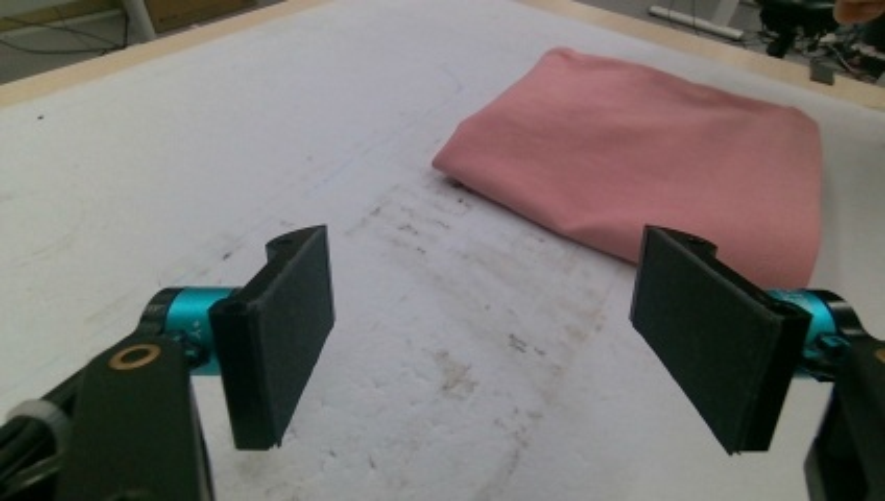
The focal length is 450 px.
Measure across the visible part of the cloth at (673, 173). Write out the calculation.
Real span ≈ 18.7 cm
Endpoints: (472, 116), (819, 215)
Span in the image = √((819 − 472)² + (215 − 116)²) = 361 px
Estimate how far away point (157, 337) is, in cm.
7.3
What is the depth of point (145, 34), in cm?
154.8
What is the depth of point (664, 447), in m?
0.162
